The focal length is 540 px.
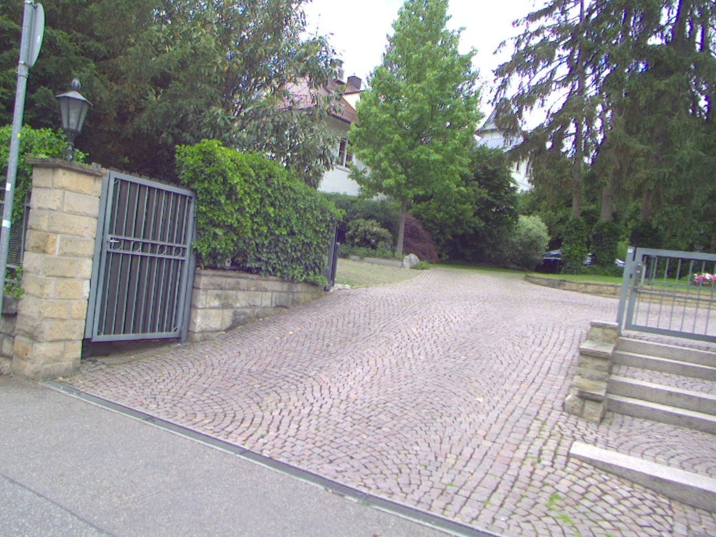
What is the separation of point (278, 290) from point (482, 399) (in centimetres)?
393

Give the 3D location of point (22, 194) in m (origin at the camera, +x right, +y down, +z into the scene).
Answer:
(-3.45, -0.74, 5.24)

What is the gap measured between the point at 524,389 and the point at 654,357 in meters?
2.42

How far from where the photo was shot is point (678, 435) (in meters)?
5.38

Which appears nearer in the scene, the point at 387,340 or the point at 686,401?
the point at 686,401

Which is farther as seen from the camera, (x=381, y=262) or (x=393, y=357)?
(x=381, y=262)

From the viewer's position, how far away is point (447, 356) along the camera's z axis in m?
6.82

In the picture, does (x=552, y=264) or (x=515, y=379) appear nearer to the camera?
(x=515, y=379)

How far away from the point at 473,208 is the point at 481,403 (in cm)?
2002

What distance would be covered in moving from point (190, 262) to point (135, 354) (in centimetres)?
131

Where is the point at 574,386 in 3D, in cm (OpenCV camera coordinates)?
(207, 110, 543)

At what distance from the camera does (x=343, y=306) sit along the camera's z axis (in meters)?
8.82

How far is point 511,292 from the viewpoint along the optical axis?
12.9 metres

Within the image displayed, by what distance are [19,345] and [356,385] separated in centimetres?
341

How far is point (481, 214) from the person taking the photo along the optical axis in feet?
86.3

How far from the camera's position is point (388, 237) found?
2047 cm

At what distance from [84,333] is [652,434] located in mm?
5612

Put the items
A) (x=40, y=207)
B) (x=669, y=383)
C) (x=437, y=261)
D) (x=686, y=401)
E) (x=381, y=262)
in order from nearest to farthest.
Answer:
(x=40, y=207) → (x=686, y=401) → (x=669, y=383) → (x=381, y=262) → (x=437, y=261)

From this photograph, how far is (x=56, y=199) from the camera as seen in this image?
193 inches

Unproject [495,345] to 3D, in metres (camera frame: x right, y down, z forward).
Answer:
(1.78, 0.98, 7.27)

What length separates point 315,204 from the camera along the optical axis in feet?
29.2

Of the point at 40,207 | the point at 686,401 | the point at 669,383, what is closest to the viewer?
the point at 40,207

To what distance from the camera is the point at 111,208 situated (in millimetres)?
5620
